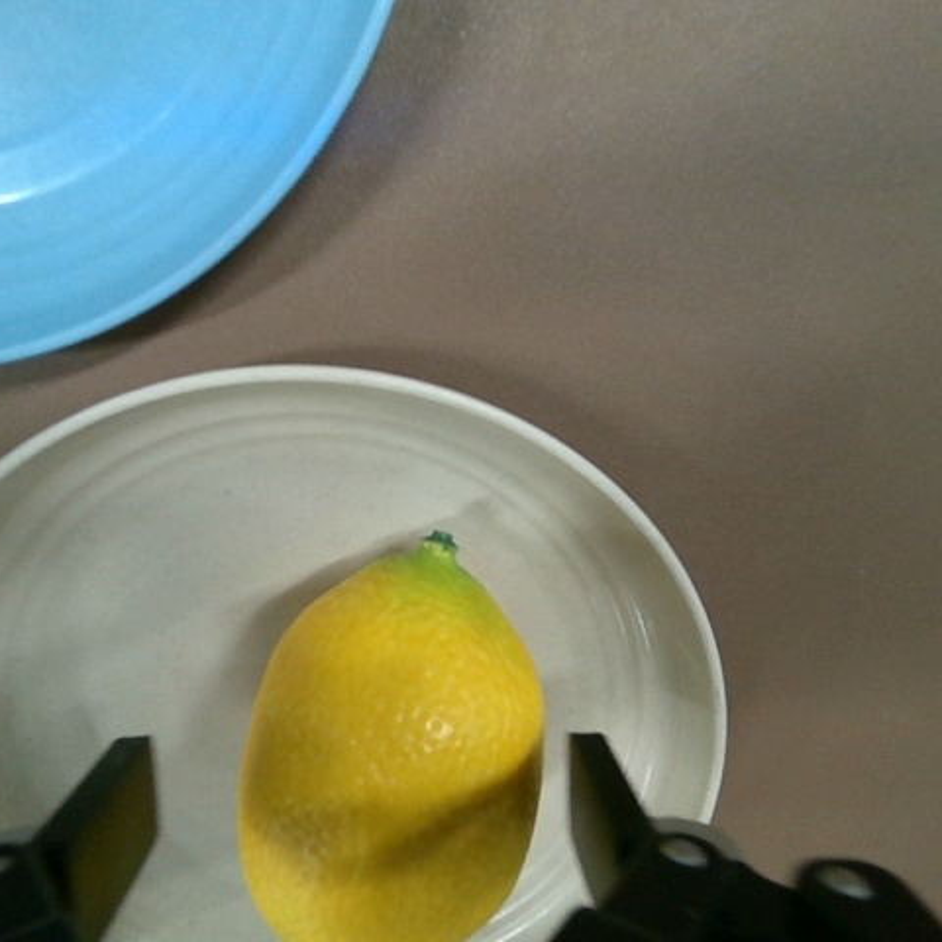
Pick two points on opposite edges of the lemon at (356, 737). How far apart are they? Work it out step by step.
True size ≈ 5.9 cm
Edges: (248, 737), (542, 737)
Size in the image = 542 - 248 = 294 px
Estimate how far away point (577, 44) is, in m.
0.155
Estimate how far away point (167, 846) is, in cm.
19.9
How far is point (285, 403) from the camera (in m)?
0.158
